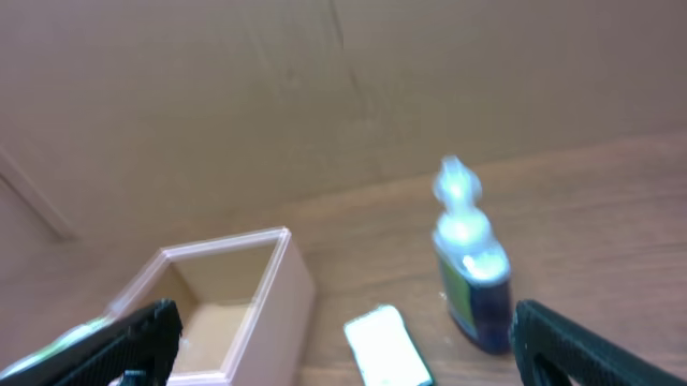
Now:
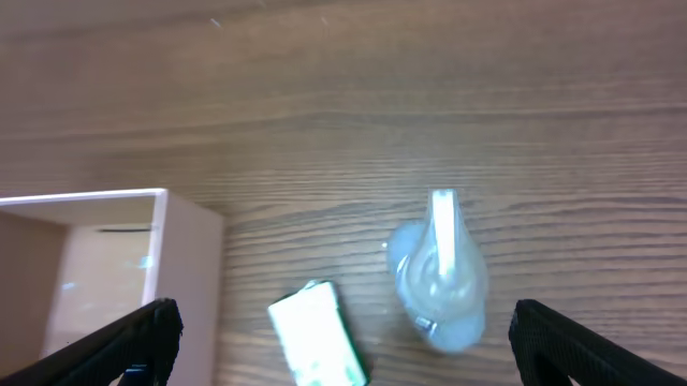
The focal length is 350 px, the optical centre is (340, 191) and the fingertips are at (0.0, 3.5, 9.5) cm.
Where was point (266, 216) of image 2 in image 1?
[348, 286]
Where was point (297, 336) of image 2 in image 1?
[369, 345]
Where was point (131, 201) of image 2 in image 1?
[257, 253]
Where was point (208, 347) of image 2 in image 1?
[288, 378]
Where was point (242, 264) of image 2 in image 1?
[325, 319]
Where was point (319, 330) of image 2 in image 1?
[388, 339]
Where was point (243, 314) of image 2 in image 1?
[322, 354]
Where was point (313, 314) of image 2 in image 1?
[383, 329]
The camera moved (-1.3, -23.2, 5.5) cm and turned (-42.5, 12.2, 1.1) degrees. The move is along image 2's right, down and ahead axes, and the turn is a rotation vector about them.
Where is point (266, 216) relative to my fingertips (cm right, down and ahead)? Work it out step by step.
Same point in image 1: (348, 286)
Lens distortion: small
Without the rotation = (348, 286) rotated by (42.5, -12.2, -1.1) degrees = (265, 9)
Parallax in y = 9 − 216 = -207 px
Pixels from centre = 9 − 191 = -182 px
Depth = (focal length × move down − pixels from centre × move ahead) / parallax = (350 × (-23.2) − (-182) × 5.5) / (-207) = (-8120 − (-1001)) / (-207) = -7119 / (-207) = 34.4 cm
Right of the camera = (x − centre x) × depth / focal length = (266 − 340) × 34.4 / 350 = -7.3 cm
Down from the camera = (y − centre y) × depth / focal length = (216 − 191) × 34.4 / 350 = 2.5 cm
Offset = (right, down, depth) − fingertips = (-7.3, 2.5, 34.4) − (0.0, 3.5, 9.5) = (-7.3, -1.0, 24.9) cm
Between the fingers? no
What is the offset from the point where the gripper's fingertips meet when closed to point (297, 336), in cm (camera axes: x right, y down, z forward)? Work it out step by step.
Same point in image 1: (369, 345)
Lens distortion: small
Without the rotation = (369, 345) rotated by (42.5, -12.2, -1.1) degrees = (291, 71)
Parallax in y = 71 − 336 = -265 px
Pixels from centre = 71 − 191 = -120 px
Depth = (focal length × move down − pixels from centre × move ahead) / parallax = (350 × (-23.2) − (-120) × 5.5) / (-265) = (-8120 − (-660)) / (-265) = -7460 / (-265) = 28.2 cm
Right of the camera = (x − centre x) × depth / focal length = (297 − 340) × 28.2 / 350 = -3.5 cm
Down from the camera = (y − centre y) × depth / focal length = (336 − 191) × 28.2 / 350 = 11.7 cm
Offset = (right, down, depth) − fingertips = (-3.5, 11.7, 28.2) − (0.0, 3.5, 9.5) = (-3.5, 8.2, 18.7) cm
Between the fingers? no
